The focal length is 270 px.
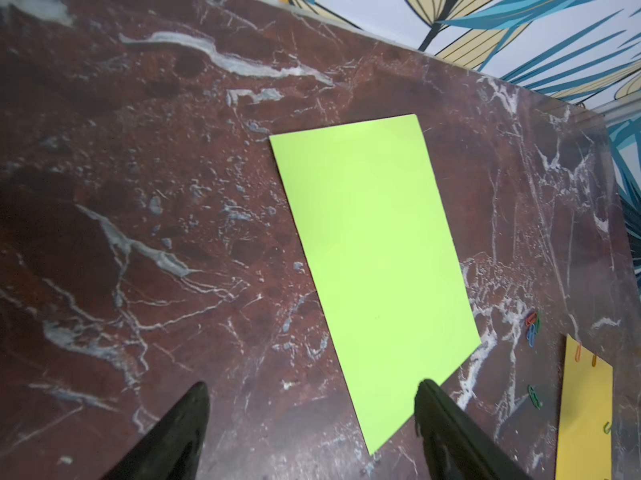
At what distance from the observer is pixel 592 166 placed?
47.6cm

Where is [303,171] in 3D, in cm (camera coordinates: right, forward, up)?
(-1.2, 18.3, 4.3)

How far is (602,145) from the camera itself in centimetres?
51.8

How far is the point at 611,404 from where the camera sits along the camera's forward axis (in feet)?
1.306

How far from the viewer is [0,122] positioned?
4.34 inches

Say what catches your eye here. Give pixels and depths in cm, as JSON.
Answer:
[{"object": "lime green sheet", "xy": [370, 257], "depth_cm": 20.4}]

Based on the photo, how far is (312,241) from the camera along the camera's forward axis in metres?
0.181

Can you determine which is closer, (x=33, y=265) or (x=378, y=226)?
(x=33, y=265)

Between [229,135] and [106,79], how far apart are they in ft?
0.204

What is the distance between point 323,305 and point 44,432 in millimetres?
140

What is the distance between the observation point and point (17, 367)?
0.347 ft

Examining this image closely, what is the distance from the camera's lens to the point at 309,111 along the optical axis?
0.626 feet

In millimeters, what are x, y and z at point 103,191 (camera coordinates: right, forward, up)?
(-104, 126, 22)

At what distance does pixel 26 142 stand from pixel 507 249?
1.281ft

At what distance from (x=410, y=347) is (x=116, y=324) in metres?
0.195

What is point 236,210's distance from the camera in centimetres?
15.7

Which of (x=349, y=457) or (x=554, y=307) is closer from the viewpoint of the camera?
(x=349, y=457)

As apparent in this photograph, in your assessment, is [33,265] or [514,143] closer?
[33,265]
